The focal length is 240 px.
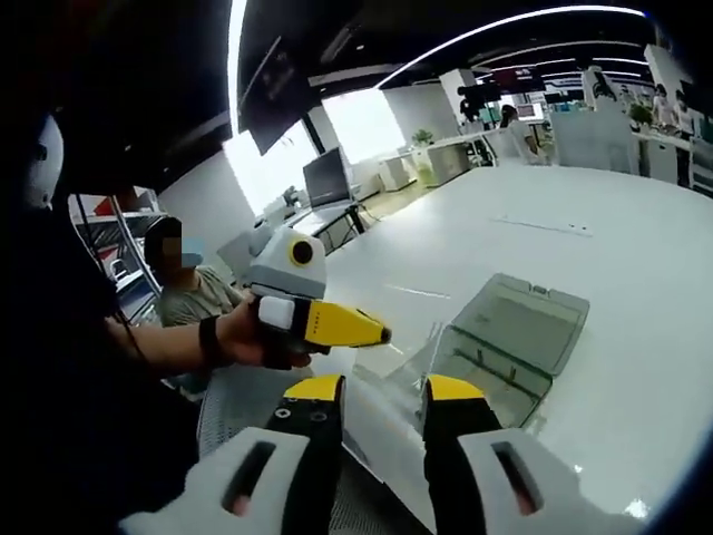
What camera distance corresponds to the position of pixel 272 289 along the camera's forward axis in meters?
0.196

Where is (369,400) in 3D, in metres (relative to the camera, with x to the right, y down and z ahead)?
(-0.008, 0.183, 0.294)

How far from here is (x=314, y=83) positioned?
3.270 m

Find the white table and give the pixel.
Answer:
(624, 245)

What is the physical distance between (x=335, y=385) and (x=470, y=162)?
473.9cm

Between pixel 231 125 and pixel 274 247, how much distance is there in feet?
14.376

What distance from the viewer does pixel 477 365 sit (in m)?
0.271

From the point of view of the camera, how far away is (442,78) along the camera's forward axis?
14.199 feet

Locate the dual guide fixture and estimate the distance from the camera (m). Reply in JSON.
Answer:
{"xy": [510, 332], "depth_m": 0.257}

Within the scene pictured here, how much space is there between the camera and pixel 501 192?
724 millimetres

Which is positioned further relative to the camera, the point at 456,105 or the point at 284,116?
the point at 456,105

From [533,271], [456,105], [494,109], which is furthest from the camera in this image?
[456,105]

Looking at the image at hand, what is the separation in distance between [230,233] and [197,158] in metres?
1.538

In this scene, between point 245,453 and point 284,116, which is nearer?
point 245,453

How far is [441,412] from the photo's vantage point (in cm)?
7.4

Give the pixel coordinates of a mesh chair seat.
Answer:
(240,390)

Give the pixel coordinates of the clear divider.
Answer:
(410, 359)

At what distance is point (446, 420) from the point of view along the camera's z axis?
0.069 meters

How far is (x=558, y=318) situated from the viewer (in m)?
0.231

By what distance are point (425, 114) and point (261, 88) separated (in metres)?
5.376

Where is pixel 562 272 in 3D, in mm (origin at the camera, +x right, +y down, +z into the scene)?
(334, 3, 321)
